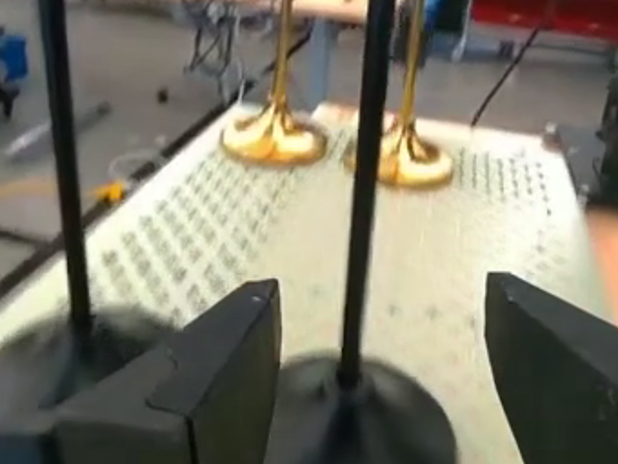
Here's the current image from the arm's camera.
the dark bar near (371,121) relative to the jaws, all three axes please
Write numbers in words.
Zero centimetres to the left; three centimetres up; three centimetres forward
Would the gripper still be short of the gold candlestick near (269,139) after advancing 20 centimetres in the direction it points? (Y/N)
Y
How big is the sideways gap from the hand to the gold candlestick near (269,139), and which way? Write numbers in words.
Five centimetres to the left
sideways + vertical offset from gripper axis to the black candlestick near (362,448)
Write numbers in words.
Zero centimetres to the left; six centimetres down
